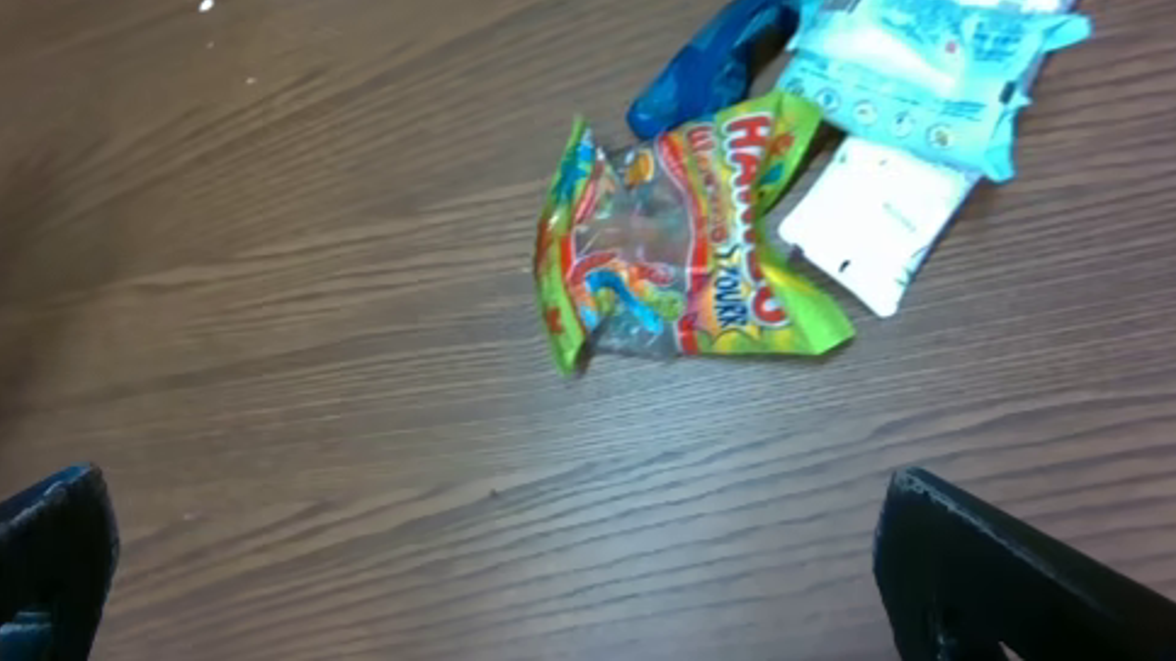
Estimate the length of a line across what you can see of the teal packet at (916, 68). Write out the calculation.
Actual size ≈ 10.7 cm
Edge pixels: (792, 38), (1028, 95)
Apparent size = √((1028 - 792)² + (95 - 38)²) = 243 px
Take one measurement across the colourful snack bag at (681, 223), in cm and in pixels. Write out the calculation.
Actual size ≈ 11.4 cm
Edge pixels: (668, 132), (701, 354)
Apparent size = √((701 - 668)² + (354 - 132)²) = 224 px
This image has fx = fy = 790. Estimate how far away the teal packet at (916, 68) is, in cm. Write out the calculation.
Depth = focal length × actual size / apparent size = 790 × 10.7 / 243 = 34.8 cm
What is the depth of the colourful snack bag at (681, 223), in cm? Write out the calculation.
Depth = focal length × actual size / apparent size = 790 × 11.4 / 224 = 40.2 cm
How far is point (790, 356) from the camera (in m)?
0.395
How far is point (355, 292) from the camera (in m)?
0.485
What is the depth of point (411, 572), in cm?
42.6
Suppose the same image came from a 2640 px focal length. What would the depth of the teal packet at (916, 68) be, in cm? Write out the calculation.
Depth = focal length × actual size / apparent size = 2640 × 10.7 / 243 = 116.2 cm
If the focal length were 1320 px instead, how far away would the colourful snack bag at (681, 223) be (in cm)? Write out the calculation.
Depth = focal length × actual size / apparent size = 1320 × 11.4 / 224 = 67.2 cm
